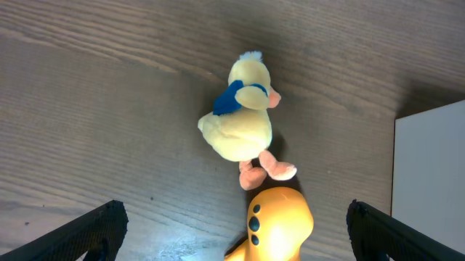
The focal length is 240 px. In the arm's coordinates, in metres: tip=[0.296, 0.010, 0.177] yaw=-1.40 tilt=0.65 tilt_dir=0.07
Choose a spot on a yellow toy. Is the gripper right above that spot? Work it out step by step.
Yellow toy: pixel (280, 217)
Going straight down, the gripper lands at: (220, 190)
Gap right in the image ≈ 0.054 m
Gap up in the image ≈ -0.022 m
Image right, in the arm's axes = (cos(yaw), sin(yaw)) = (cos(-1.40), sin(-1.40)) = (0.170, -0.985)
Image up, in the arm's axes = (-sin(yaw), cos(yaw)) = (0.985, 0.170)
Move = gap right × image right + gap up × image up = 0.054 × (0.170, -0.985) + (-0.022) × (0.985, 0.170) = (-0.012, -0.057) m
New position = tip + move = (0.296, 0.010) + (-0.012, -0.057) = (0.284, -0.047) m
Distance to move = √((-0.012)² + (-0.057)²) = 0.058 m
Lined up (within 0.02 m)? 0.058 ≥ 0.02, so no
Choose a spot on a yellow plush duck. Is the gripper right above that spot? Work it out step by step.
Yellow plush duck: pixel (235, 127)
Going straight down, the gripper lands at: (220, 190)
Gap right in the image ≈ 0.011 m
Gap up in the image ≈ 0.062 m
Image right, in the arm's axes = (cos(yaw), sin(yaw)) = (cos(-1.40), sin(-1.40)) = (0.170, -0.985)
Image up, in the arm's axes = (-sin(yaw), cos(yaw)) = (0.985, 0.170)
Move = gap right × image right + gap up × image up = 0.011 × (0.170, -0.985) + 0.062 × (0.985, 0.170) = (0.063, 0.000) m
New position = tip + move = (0.296, 0.010) + (0.063, 0.000) = (0.359, 0.010) m
Distance to move = √(0.063² + 0.000²) = 0.063 m
Lined up (within 0.02 m)? 0.063 ≥ 0.02, so no
